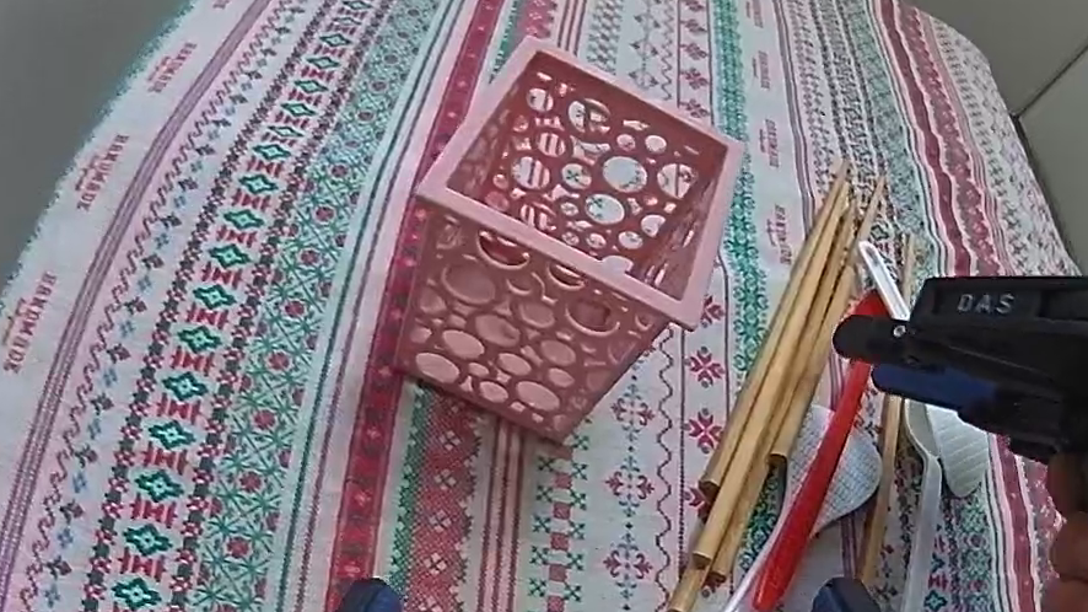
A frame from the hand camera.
At full length, the pink perforated utensil holder seen at (583, 269) measures close to 0.117 m.
The true width of the pink perforated utensil holder seen at (583, 269) is 0.077 m.
Along the camera's viewing axis, the pink perforated utensil holder seen at (583, 269) is 0.182 m out.
